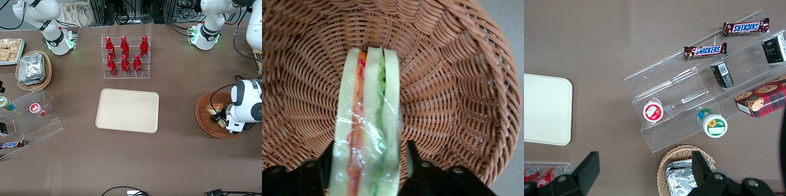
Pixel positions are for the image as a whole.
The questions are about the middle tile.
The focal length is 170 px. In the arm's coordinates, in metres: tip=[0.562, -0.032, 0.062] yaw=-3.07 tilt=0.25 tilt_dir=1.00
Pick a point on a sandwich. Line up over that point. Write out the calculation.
Sandwich: pixel (370, 112)
Going straight down, the gripper lands at: (374, 146)
Error right in the image ≈ 0.001 m
Error up in the image ≈ 0.044 m
Image right, in the arm's axes = (cos(yaw), sin(yaw)) = (cos(-3.07), sin(-3.07)) = (-0.997, -0.072)
Image up, in the arm's axes = (-sin(yaw), cos(yaw)) = (0.072, -0.997)
Move = error right × image right + error up × image up = 0.001 × (-0.997, -0.072) + 0.044 × (0.072, -0.997) = (0.002, -0.044) m
Goal = tip + move = (0.562, -0.032) + (0.002, -0.044) = (0.564, -0.076) m
Distance to move = √(0.002² + (-0.044)²) = 0.044 m
Already lined up (within 0.02 m)? 0.044 ≥ 0.02, so no
